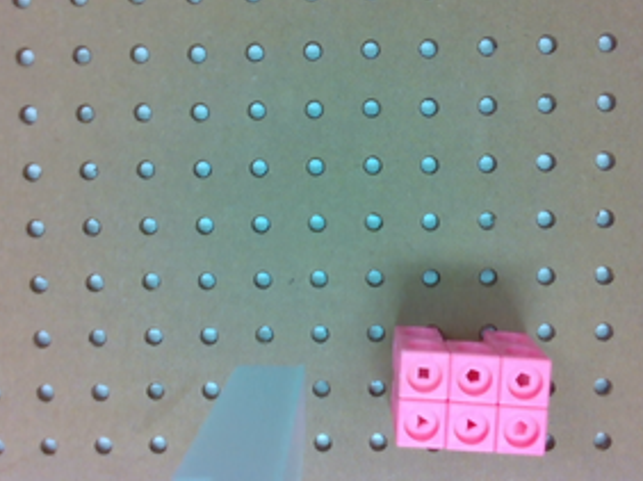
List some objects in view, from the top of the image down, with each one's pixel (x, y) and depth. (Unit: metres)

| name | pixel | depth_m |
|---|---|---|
| pink plastic block | [429, 333] | 0.303 |
| pink plastic block | [420, 365] | 0.277 |
| pink plastic block | [475, 368] | 0.276 |
| pink plastic block | [525, 381] | 0.278 |
| pink plastic block | [416, 422] | 0.279 |
| pink plastic block | [470, 427] | 0.278 |
| pink plastic block | [523, 431] | 0.280 |

